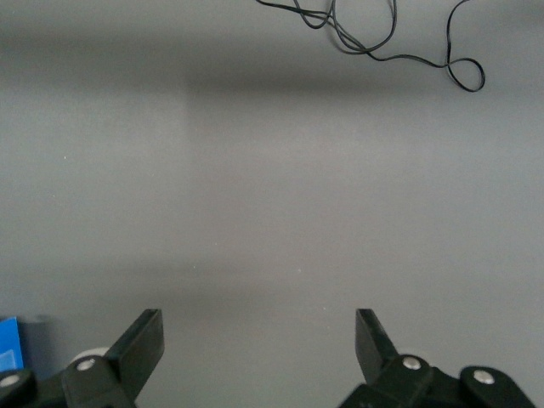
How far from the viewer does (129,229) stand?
22.95 inches

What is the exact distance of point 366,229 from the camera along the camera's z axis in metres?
0.60

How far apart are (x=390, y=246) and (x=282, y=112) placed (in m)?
0.31

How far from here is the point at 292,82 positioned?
1.879ft

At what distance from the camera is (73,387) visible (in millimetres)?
95

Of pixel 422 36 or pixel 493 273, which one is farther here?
pixel 493 273

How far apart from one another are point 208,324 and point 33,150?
1.427ft

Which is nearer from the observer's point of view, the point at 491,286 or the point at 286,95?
the point at 286,95

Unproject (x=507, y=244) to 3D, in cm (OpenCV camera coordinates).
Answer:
(43.7, 7.3, 61.1)

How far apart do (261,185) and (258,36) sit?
257 millimetres

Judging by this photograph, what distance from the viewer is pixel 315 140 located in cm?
58.2

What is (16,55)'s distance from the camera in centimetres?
55.2

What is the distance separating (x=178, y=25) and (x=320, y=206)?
397 mm

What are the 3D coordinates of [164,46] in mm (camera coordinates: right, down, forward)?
(-188, -273, 560)

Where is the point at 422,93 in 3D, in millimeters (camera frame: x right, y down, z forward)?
(265, -200, 583)

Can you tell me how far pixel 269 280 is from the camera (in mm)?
600

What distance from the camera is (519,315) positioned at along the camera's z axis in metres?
0.62

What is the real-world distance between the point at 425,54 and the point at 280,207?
372 millimetres

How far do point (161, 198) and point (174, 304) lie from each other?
195 millimetres

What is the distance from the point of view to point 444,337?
62.1cm
